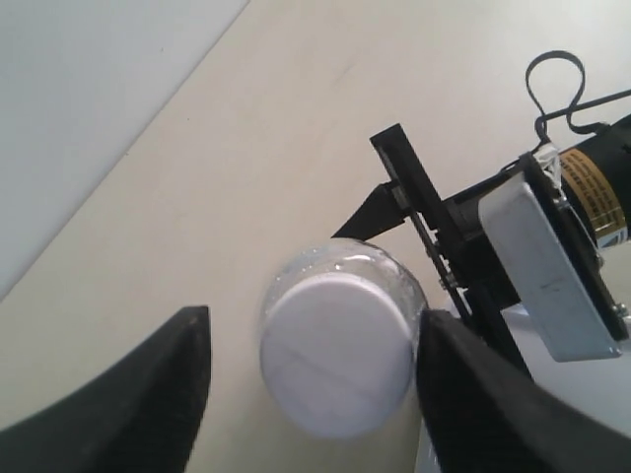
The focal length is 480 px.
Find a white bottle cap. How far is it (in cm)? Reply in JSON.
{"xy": [338, 349], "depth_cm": 11.3}
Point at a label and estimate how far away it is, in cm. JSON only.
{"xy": [586, 179], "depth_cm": 23.4}
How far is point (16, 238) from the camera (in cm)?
37.8
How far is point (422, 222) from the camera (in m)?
0.274
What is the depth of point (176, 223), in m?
0.405
